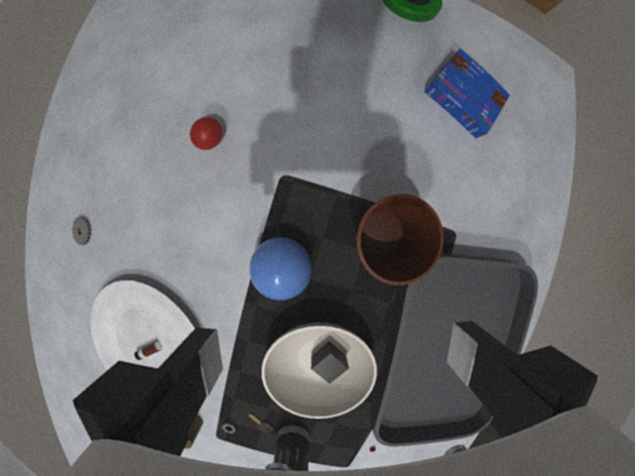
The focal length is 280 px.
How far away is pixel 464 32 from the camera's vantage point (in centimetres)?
29.8

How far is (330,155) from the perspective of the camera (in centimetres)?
31.8

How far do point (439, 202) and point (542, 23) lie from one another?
6.563 ft

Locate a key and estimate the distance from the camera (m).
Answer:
(262, 424), 0.353 m

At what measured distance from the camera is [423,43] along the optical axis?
0.988 ft

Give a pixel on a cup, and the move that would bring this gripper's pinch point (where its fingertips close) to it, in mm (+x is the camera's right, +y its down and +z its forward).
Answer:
(400,239), offset (90, -47, 213)

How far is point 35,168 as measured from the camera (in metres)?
0.310

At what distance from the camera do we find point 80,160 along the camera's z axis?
1.024ft

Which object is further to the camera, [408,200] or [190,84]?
[190,84]

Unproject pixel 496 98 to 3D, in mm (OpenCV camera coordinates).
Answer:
(231, -180, 280)

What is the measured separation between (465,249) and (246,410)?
38.3cm

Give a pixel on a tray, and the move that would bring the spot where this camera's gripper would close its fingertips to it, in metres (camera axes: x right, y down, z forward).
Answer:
[422,363], offset (0.136, 0.125, 0.232)

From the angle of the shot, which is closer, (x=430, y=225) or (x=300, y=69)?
(x=430, y=225)

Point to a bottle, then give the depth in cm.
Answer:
[293, 448], 30.9 cm

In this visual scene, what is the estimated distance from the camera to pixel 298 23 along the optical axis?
298 millimetres

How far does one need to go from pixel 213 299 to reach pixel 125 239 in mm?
154

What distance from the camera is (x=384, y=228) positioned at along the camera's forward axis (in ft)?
1.060

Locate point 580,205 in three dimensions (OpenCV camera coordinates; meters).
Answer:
(1.561, -0.191, 1.140)

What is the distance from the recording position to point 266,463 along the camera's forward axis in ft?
1.207

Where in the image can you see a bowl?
(306, 385)

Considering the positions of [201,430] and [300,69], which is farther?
[201,430]

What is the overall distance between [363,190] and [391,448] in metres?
0.415

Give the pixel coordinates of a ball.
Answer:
(280, 269)
